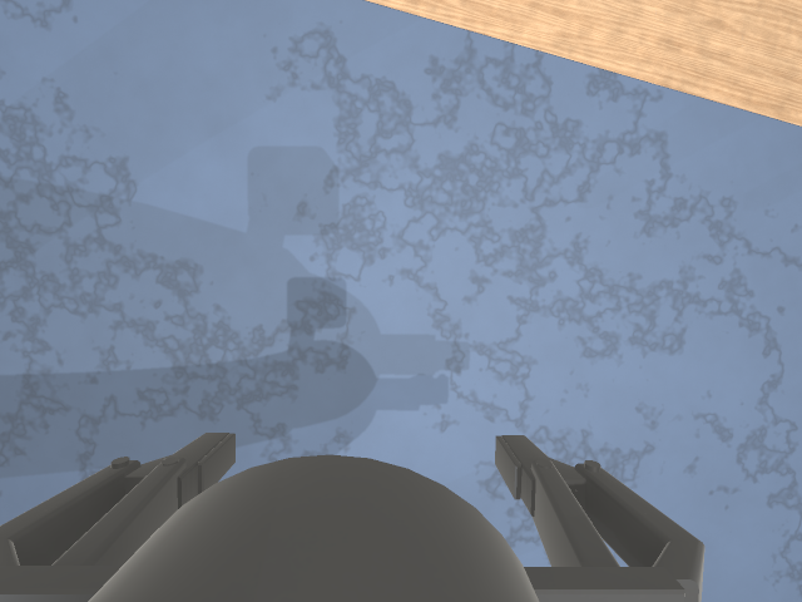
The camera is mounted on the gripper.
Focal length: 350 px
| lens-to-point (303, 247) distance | 28 centimeters |
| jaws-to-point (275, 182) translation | left 8 centimeters / up 14 centimeters / forward 15 centimeters |
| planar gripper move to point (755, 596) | right 32 centimeters / down 21 centimeters |
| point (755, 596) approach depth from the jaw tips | 15 centimeters |
